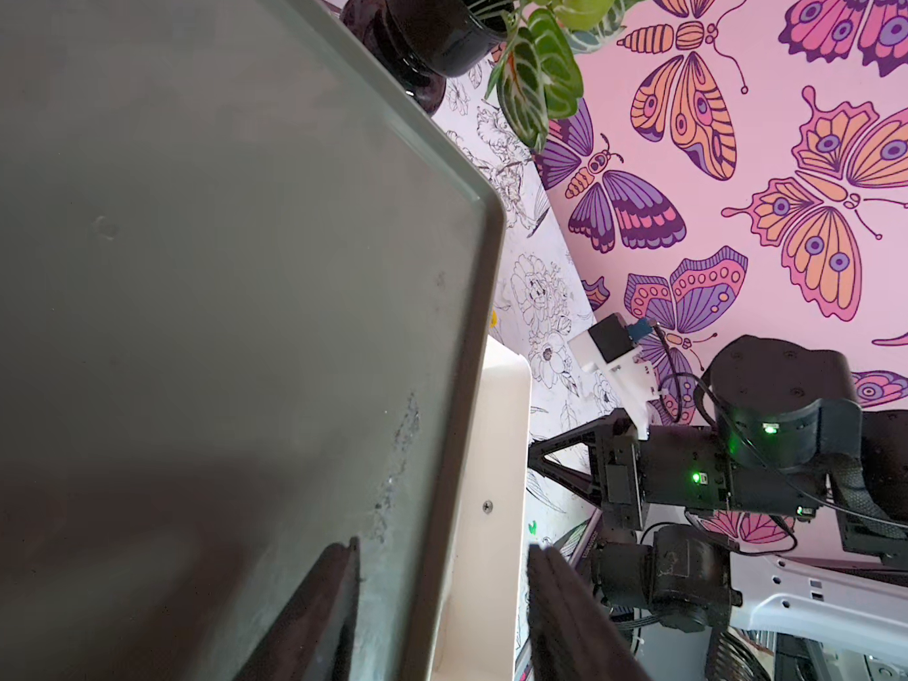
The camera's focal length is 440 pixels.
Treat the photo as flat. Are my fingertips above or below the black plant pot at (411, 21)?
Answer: below
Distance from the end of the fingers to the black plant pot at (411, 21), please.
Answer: 33.8 centimetres
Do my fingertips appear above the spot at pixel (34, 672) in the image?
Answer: yes
